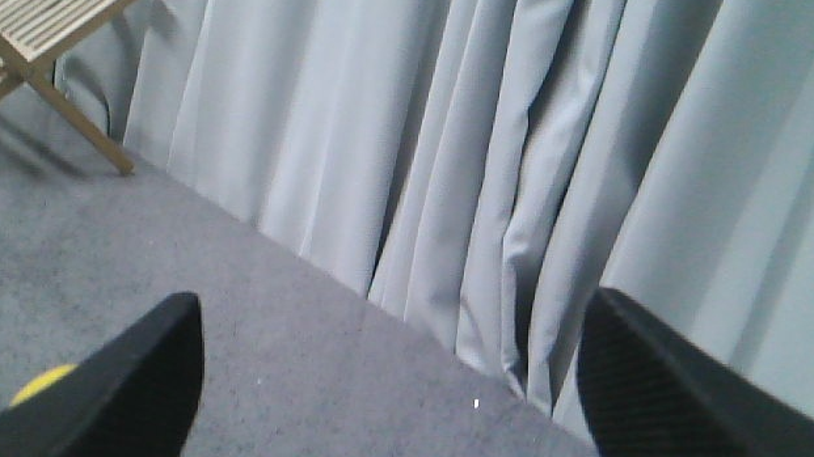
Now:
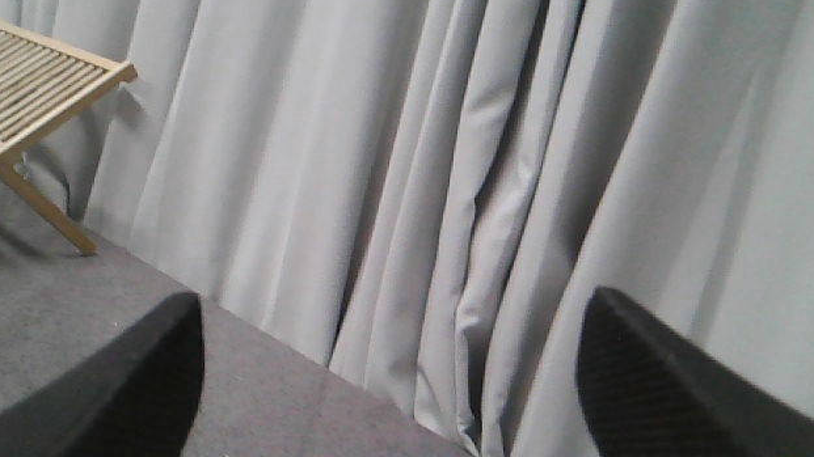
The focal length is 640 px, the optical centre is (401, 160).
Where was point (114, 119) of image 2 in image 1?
[148, 30]
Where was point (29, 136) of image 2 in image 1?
[59, 43]
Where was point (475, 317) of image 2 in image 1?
[524, 244]
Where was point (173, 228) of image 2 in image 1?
[210, 147]
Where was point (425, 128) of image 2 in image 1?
[472, 32]
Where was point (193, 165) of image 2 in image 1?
[227, 80]
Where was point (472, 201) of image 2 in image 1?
[525, 112]
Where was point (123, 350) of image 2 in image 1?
on the gripper
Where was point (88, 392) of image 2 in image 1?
on the gripper
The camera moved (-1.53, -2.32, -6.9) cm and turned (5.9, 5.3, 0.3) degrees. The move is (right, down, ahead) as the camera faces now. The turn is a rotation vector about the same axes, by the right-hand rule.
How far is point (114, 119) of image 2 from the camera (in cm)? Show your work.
In image 1: (148, 30)
Lens distortion: small
Corrected for the turn = (148, 30) rotated by (-5.9, -5.3, -0.3) degrees = (81, 95)
Parallax in x = 81 - 114 = -33 px
Pixels from centre = 81 - 401 = -320 px
Depth = (focal length * move right - pixels from centre * move ahead) / parallax = (640 * (-1.53) - (-320) * (-6.9)) / (-33) = (-979.2 - 2208) / (-33) = -3187.2 / (-33) = 96.6 cm
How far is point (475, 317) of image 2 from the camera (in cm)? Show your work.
In image 1: (524, 244)
Lens distortion: small
Corrected for the turn = (524, 244) rotated by (-5.9, -5.3, -0.3) degrees = (466, 310)
Parallax in x = 466 - 475 = -9 px, too small to triangulate
Depth: about 63.0 cm
